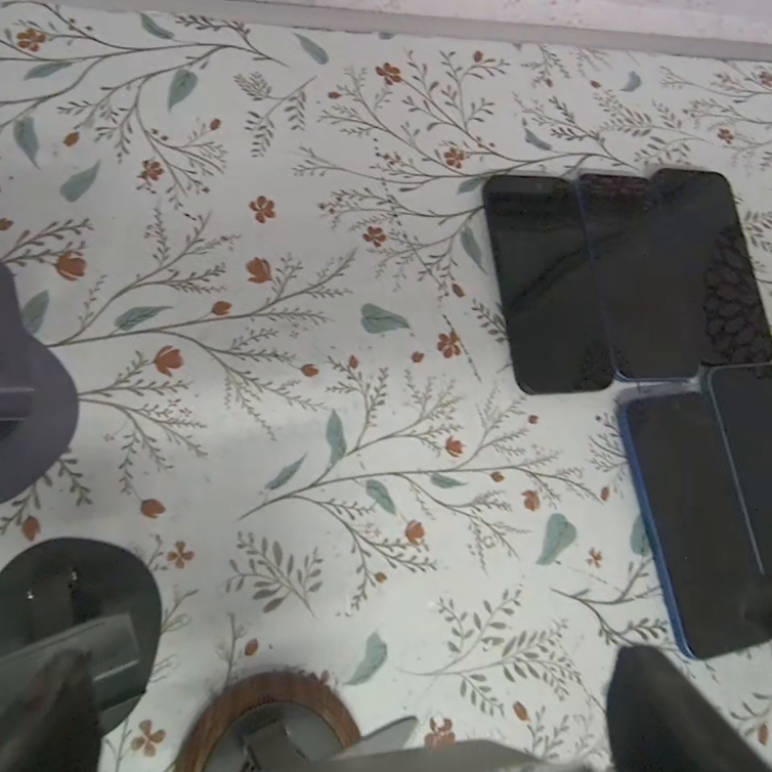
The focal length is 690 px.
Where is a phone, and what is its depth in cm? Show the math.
Position in the image: (553, 320)
Endpoints: (523, 175), (567, 391)
Span in the image = √((567 - 523)² + (391 - 175)²) = 220 px
Real span ≈ 14.1 cm
Depth = focal length × real span / span in the image = 690 × 14.1 / 220 = 44.2 cm
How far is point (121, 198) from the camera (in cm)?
40.0
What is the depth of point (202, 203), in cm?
41.2
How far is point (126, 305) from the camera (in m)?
0.379
